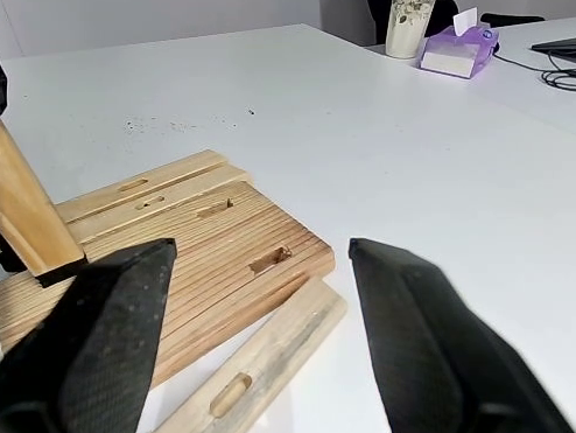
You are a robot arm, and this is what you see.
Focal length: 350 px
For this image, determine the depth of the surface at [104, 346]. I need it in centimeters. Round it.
The surface at [104, 346] sits about 6 cm away.
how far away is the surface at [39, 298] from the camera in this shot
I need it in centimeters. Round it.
Estimated at 24 cm.
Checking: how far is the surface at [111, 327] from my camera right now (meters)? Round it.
About 0.06 m.
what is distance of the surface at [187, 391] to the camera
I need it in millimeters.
Depth: 207 mm.
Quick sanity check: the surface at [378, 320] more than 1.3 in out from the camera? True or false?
True
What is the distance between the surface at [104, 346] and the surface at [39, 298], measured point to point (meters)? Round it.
Roughly 0.23 m in a straight line.
